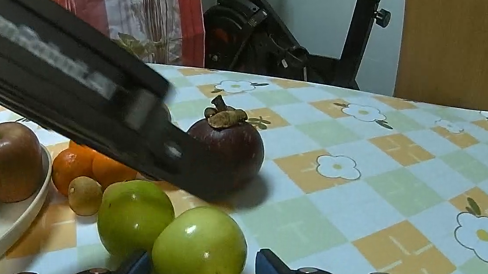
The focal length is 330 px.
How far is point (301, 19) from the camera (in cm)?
127.2
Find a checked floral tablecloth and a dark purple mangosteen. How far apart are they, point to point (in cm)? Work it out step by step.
Checked floral tablecloth: at (378, 193), depth: about 23.1 cm
Dark purple mangosteen: at (229, 150), depth: about 21.7 cm
Offset in the image plane: about 12.4 cm
Depth offset = 23.1 - 21.7 = 1.4 cm
Straight-line distance = sqrt(offset in the image plane^2 + depth offset^2) = sqrt(12.4^2 + 1.4^2) = 12.5 cm
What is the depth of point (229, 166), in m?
0.218
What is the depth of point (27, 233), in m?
0.215
